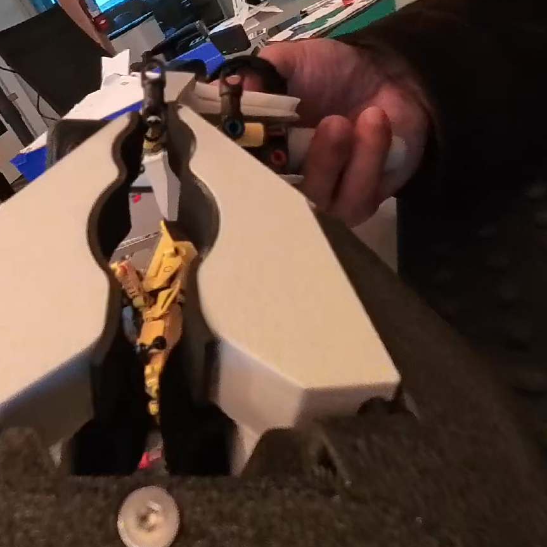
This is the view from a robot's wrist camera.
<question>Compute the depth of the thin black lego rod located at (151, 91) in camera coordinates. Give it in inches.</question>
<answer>5.2 inches, roughly.</answer>
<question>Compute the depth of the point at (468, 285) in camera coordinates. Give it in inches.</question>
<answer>10.1 inches, roughly.</answer>
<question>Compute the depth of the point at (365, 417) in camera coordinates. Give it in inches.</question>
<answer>2.8 inches, roughly.</answer>
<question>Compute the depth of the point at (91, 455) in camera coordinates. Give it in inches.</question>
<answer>10.0 inches, roughly.</answer>
